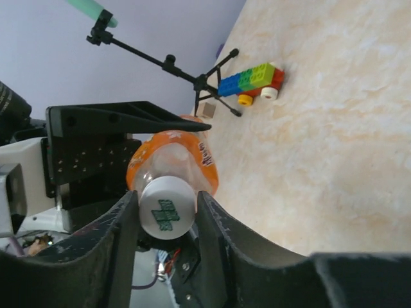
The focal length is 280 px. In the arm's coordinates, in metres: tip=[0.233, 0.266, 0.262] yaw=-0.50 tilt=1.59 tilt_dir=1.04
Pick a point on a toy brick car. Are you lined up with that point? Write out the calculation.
Toy brick car: at (247, 80)
Spot straight below the gripper: (403, 278)
Gap right in the image ≈ -0.052 m
Gap up in the image ≈ 0.341 m
Image right, in the arm's axes = (cos(yaw), sin(yaw)) = (cos(-0.50), sin(-0.50)) = (0.878, -0.479)
Image up, in the arm's axes = (-sin(yaw), cos(yaw)) = (0.479, 0.878)
Move = gap right × image right + gap up × image up = -0.052 × (0.878, -0.479) + 0.341 × (0.479, 0.878) = (0.118, 0.324) m
New position = tip + move = (0.233, 0.266) + (0.118, 0.324) = (0.351, 0.590) m
Distance to move = √(0.118² + 0.324²) = 0.345 m
Lined up (within 0.02 m)? 0.345 ≥ 0.02, so no
